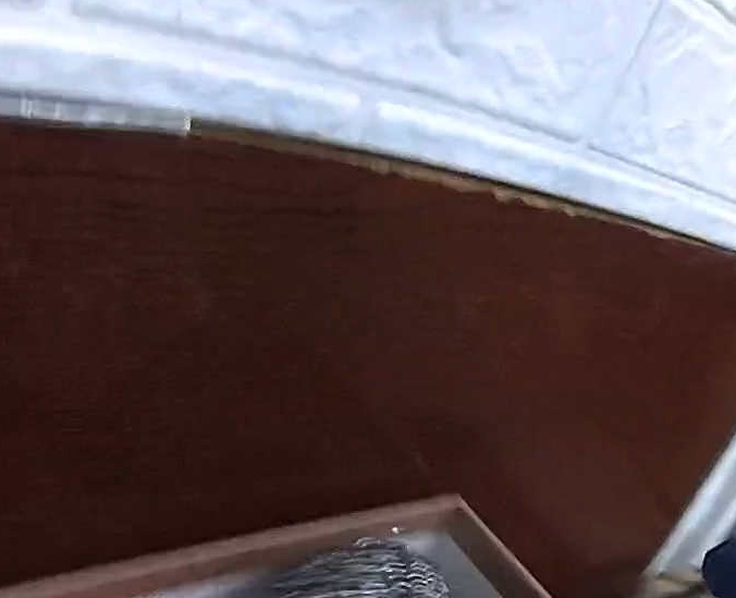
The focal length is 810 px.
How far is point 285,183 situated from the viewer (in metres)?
0.189

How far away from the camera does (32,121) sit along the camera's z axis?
148 millimetres

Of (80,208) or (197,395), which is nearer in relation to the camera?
(80,208)

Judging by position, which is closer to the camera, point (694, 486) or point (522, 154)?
point (522, 154)

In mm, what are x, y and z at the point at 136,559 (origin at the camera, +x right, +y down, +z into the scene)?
(-66, 70, 211)

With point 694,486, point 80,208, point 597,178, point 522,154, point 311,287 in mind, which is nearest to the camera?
point 80,208

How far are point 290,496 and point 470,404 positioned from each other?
0.069m

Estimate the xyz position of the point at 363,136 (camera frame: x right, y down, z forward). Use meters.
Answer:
(-0.002, -0.047, 0.235)

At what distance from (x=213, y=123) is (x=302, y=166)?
0.024 m

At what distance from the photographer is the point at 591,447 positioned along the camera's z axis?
334 mm

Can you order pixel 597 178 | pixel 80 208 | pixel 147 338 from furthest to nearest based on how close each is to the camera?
1. pixel 597 178
2. pixel 147 338
3. pixel 80 208

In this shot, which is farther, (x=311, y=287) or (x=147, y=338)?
(x=311, y=287)

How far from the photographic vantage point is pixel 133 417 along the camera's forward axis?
19.6cm

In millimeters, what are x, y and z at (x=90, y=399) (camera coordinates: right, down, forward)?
(-67, 22, 187)

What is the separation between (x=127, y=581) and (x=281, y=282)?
0.090 metres

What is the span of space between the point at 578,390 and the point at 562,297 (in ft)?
0.170

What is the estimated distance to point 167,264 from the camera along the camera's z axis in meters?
0.181

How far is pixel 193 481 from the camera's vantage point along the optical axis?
218 millimetres

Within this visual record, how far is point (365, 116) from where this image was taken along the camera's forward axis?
23.2 cm

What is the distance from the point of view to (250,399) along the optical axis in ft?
0.707

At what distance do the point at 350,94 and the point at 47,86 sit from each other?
8.6 centimetres

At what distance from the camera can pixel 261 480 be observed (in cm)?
23.3

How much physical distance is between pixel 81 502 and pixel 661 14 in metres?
0.254
